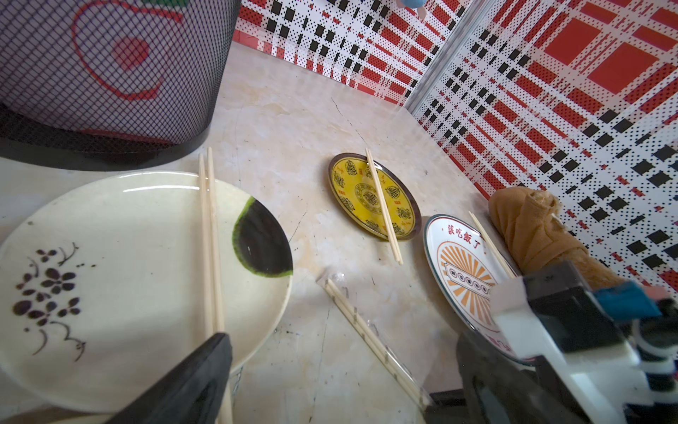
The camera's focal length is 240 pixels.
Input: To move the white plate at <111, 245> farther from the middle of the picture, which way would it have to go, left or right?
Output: left
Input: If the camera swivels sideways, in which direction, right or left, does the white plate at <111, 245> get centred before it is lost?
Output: left
